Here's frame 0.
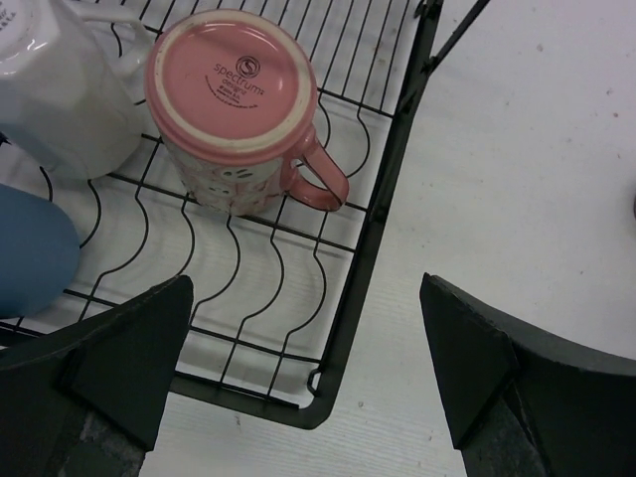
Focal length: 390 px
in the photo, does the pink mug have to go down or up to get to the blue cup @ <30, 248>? down
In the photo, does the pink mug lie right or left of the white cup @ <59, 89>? right
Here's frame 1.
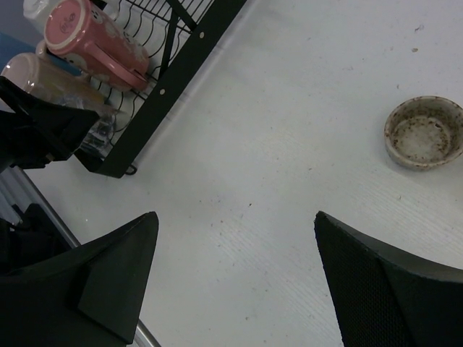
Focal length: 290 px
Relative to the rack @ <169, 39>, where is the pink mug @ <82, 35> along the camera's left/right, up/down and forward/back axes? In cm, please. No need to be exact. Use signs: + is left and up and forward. 11, 0, -1
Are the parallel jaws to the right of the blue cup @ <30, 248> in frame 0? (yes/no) Yes
